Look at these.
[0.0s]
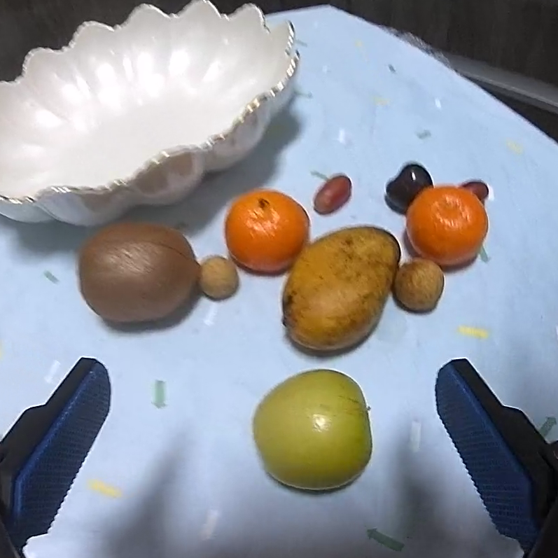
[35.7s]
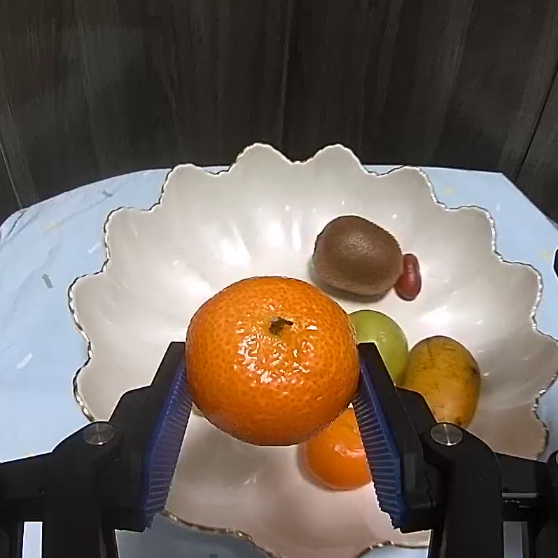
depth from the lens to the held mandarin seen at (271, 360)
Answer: 9 cm.
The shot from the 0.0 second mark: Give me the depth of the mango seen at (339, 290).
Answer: 18 cm.
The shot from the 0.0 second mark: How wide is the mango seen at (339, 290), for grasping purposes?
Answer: 5 cm.
